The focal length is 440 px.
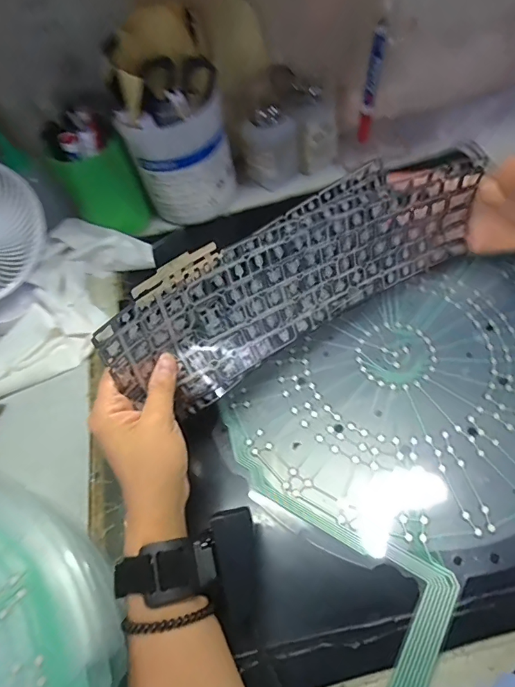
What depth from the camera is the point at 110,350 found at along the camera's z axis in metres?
0.298

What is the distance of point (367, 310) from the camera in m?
0.452

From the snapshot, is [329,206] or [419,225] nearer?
[329,206]

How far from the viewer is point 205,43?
16.76 inches

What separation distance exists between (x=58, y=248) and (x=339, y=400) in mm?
365

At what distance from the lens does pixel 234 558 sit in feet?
1.009

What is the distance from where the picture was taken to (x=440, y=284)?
0.455 meters

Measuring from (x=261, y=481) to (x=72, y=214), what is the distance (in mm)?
402

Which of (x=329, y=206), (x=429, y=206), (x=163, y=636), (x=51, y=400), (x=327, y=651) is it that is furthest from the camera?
(x=51, y=400)

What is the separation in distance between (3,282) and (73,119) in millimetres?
192

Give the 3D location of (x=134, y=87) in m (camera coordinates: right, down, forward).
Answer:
(-0.117, -0.243, 0.413)

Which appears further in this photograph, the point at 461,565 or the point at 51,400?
the point at 51,400

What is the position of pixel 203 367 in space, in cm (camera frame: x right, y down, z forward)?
(-4.5, 2.0, 35.8)

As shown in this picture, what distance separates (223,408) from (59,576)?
0.606 feet

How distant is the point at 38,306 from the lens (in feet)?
1.541

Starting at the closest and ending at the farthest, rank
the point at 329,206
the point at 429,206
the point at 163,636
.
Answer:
the point at 163,636, the point at 329,206, the point at 429,206

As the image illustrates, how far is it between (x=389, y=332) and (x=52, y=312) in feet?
1.186

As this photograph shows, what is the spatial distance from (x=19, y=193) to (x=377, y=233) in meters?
0.341

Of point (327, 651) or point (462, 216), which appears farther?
point (462, 216)

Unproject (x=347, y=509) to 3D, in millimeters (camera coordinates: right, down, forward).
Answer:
(72, 133, 349)

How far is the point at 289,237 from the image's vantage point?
35.6 cm

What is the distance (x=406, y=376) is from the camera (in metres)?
0.405

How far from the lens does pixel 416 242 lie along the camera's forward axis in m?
0.419
